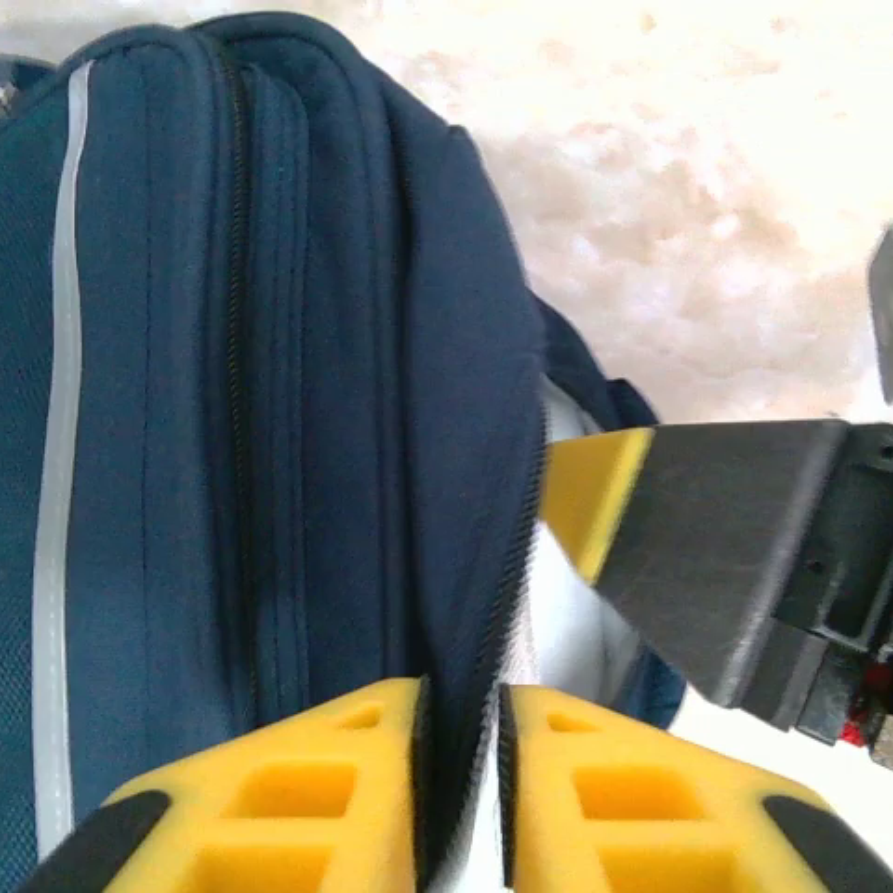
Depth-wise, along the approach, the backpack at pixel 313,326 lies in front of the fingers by 0.066 m.
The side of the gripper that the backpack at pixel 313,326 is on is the left.
